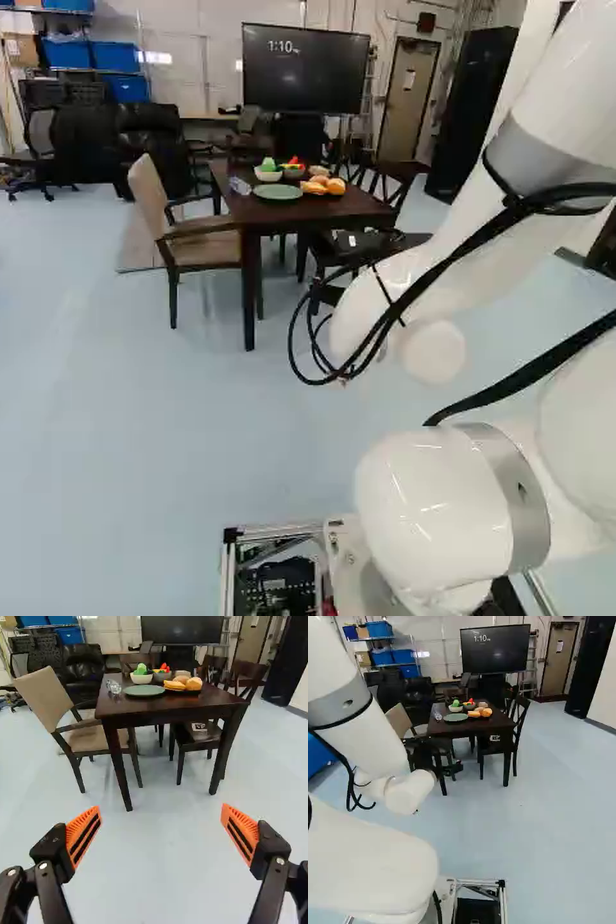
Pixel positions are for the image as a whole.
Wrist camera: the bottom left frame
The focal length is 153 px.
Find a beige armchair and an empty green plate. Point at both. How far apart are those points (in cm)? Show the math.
Beige armchair: at (48, 700), depth ~ 88.4 cm
Empty green plate: at (144, 690), depth ~ 92.0 cm
Difference across the image ~ 56.0 cm
Depth difference = 92.0 - 88.4 = 3.6 cm
Total distance = sqrt(difference across the image**2 + depth difference**2) = sqrt(56.0**2 + 3.6**2) = 56.1 cm
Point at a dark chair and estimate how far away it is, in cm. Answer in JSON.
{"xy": [199, 735], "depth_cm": 114.7}
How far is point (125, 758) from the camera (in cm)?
161.5
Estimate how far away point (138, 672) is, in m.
1.057
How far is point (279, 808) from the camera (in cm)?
114.9
